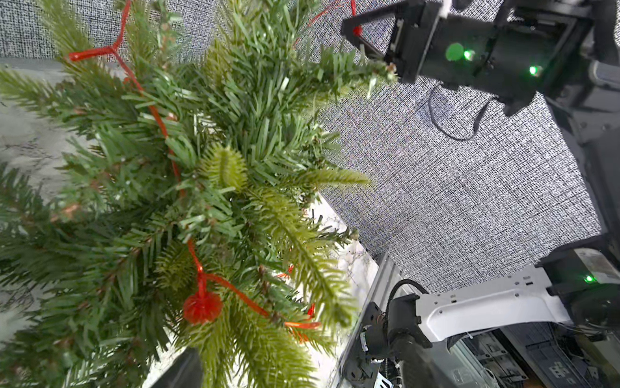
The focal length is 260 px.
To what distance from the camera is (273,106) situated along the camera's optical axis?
0.147m

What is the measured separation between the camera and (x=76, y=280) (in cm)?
12.7

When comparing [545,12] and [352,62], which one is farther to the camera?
[545,12]

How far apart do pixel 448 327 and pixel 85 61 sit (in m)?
0.535

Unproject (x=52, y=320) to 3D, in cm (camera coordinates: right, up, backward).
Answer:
(-12.5, -5.7, -11.8)

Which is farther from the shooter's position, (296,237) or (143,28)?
(143,28)

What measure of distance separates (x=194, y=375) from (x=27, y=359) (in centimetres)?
10.0

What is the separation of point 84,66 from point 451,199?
727 mm

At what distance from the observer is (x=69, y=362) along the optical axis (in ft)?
0.388

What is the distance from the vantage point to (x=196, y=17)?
25.27 inches

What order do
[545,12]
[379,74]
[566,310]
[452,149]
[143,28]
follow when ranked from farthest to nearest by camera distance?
1. [452,149]
2. [566,310]
3. [545,12]
4. [143,28]
5. [379,74]

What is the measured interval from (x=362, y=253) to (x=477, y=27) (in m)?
0.570

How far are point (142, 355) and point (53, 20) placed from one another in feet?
0.568

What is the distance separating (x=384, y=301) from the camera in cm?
68.6

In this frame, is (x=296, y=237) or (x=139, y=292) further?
(x=139, y=292)

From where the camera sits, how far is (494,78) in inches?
10.50

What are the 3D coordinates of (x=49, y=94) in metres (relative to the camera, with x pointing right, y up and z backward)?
(-0.142, 0.051, -0.140)

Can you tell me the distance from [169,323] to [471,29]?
33.2 centimetres

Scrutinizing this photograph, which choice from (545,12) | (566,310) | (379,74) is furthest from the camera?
(566,310)

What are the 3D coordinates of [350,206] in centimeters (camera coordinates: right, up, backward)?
(12.5, -3.8, -81.9)

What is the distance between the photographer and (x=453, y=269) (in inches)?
29.21

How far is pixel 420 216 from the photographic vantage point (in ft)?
2.412

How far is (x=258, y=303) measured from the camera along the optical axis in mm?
130
